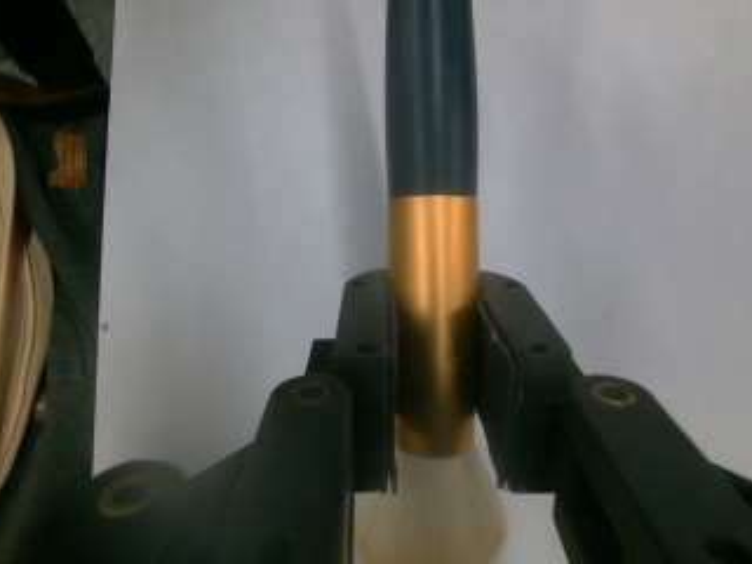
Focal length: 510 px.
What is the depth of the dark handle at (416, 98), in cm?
7.6
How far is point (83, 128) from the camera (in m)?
0.327
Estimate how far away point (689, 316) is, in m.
0.150
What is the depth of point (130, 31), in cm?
19.7
